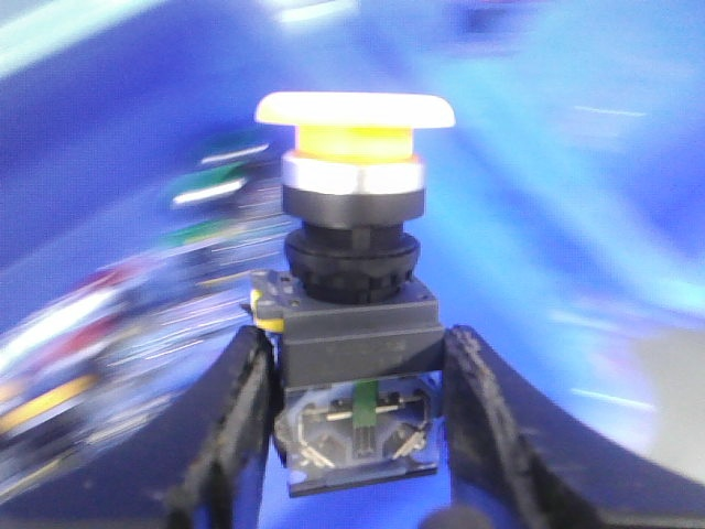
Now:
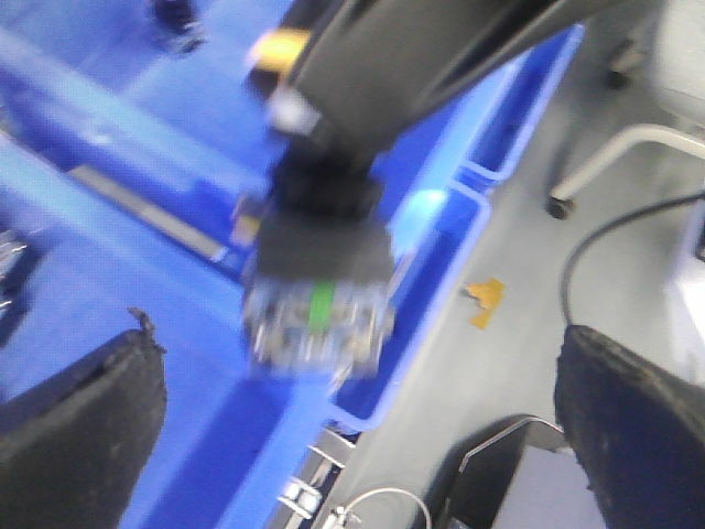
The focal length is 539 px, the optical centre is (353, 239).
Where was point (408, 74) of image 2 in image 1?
out of view
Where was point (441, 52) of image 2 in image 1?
out of view
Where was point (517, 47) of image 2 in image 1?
moved
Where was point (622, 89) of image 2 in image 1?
out of view
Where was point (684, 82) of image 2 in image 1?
out of view
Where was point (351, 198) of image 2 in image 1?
moved
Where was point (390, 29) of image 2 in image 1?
out of view
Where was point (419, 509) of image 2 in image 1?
out of view
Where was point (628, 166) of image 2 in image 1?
out of view
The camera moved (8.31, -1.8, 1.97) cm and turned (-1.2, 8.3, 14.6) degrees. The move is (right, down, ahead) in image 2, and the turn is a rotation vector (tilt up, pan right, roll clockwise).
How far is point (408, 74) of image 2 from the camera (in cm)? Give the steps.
Match in image 1: out of view, so can't triangulate
Depth by eye ≈ 9.7 cm
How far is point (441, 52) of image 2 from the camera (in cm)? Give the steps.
Match in image 1: out of view, so can't triangulate
Depth by eye ≈ 9.8 cm
